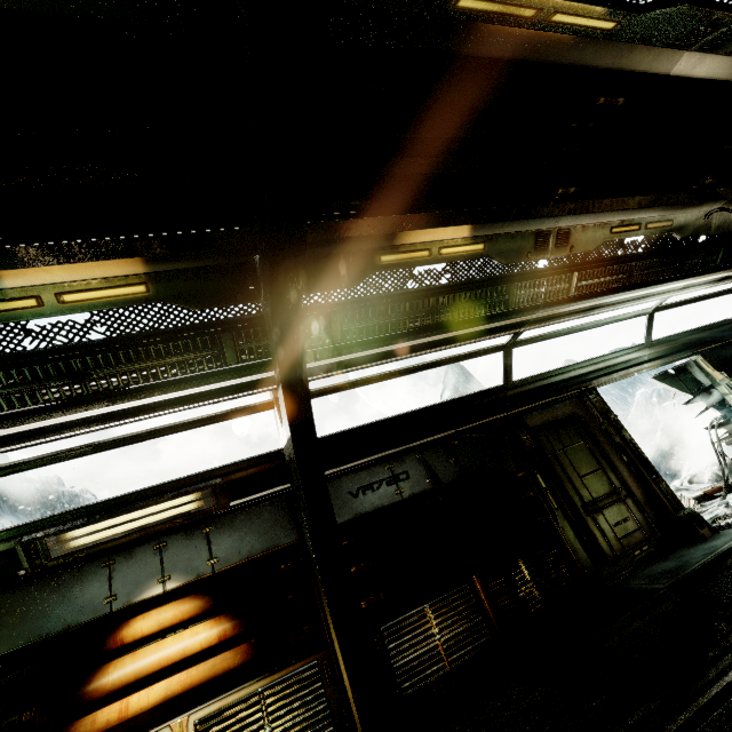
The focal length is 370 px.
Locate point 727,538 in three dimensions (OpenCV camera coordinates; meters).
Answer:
(5.07, 2.41, 5.12)

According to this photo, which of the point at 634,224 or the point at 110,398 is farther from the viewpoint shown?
the point at 634,224

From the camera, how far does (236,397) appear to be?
4.16 meters

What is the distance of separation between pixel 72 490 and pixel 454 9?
5959 cm

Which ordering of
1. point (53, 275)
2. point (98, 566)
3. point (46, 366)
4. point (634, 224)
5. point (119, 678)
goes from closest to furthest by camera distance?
point (53, 275), point (46, 366), point (119, 678), point (98, 566), point (634, 224)

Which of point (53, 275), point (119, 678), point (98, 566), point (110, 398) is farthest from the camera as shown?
point (98, 566)

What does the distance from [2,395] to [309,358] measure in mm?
2592

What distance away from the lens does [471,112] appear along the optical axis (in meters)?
3.13

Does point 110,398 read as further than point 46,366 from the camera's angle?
Yes

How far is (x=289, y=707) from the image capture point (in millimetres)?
3885

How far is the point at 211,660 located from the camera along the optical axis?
159 inches

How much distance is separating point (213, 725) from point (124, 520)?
232 centimetres

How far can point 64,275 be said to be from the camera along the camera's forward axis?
9.39 feet

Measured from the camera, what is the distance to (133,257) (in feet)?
9.68

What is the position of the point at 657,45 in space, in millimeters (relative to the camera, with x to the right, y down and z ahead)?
(2391, -2635, 3006)

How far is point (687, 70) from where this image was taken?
11.0ft

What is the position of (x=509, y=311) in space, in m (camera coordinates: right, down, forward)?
(1.93, -0.73, 4.93)

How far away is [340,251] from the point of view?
12.2ft

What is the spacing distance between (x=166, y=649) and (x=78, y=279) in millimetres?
3912

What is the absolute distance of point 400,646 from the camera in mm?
4348

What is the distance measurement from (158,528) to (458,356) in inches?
179

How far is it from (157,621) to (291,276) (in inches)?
163

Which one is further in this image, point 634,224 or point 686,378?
point 686,378
